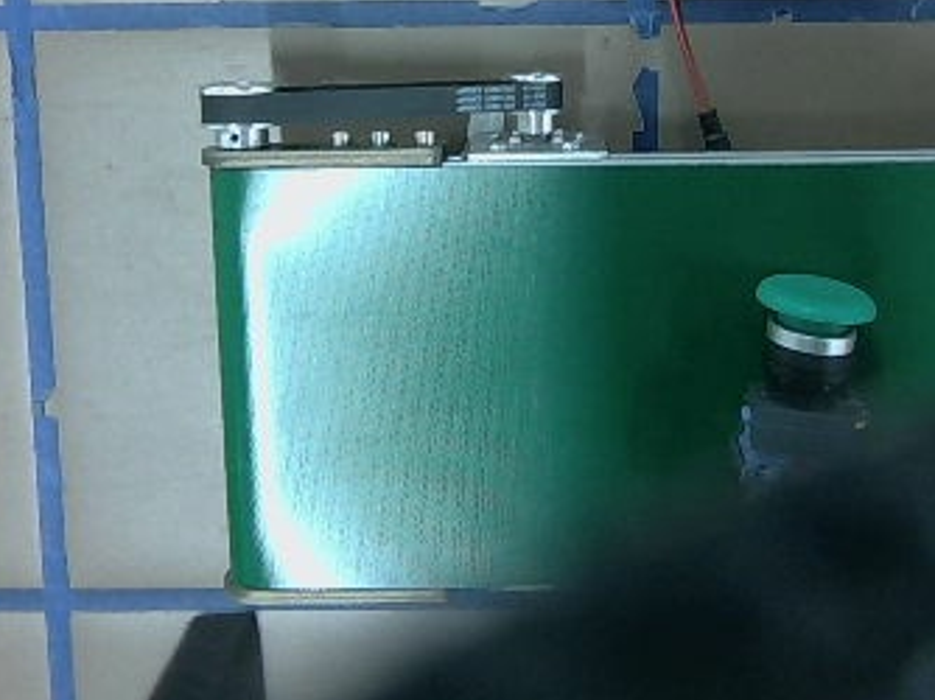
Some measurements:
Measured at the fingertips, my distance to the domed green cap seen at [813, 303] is 271 millimetres.
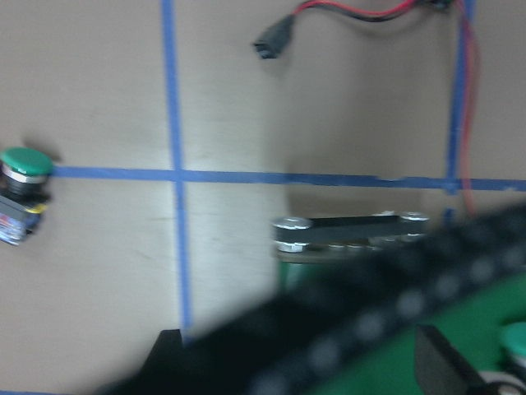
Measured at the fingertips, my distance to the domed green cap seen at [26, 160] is 277 millimetres.
